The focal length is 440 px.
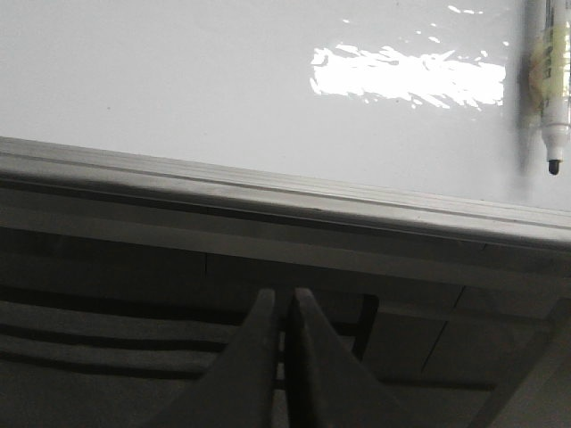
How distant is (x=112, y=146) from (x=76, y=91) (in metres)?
0.039

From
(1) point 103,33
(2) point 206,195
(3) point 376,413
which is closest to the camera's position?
(3) point 376,413

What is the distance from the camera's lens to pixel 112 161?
0.240 meters

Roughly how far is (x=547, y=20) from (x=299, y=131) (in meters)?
0.151

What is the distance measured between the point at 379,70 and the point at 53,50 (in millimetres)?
187

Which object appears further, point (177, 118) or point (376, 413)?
point (177, 118)

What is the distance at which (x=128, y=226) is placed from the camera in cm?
26.0

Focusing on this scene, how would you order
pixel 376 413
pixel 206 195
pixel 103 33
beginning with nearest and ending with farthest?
1. pixel 376 413
2. pixel 206 195
3. pixel 103 33

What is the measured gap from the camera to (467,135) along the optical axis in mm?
251

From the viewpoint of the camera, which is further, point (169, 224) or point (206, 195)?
point (169, 224)

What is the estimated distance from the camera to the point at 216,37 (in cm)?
25.7

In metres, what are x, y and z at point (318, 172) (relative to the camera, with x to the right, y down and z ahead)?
(0.018, -0.013, 0.246)

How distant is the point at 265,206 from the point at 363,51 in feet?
0.356

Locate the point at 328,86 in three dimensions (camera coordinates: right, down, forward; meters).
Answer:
(0.025, -0.063, 0.254)

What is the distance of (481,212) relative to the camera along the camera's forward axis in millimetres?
243

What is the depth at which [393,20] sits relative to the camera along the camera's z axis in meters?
0.261

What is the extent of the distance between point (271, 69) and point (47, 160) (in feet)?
0.434

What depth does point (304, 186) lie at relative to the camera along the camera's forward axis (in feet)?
0.792

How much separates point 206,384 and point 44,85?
0.233m

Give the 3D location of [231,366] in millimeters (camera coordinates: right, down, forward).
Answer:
(-10, 31, 79)

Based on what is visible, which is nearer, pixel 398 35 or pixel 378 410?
pixel 378 410

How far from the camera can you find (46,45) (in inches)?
9.94

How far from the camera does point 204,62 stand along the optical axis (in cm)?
25.4
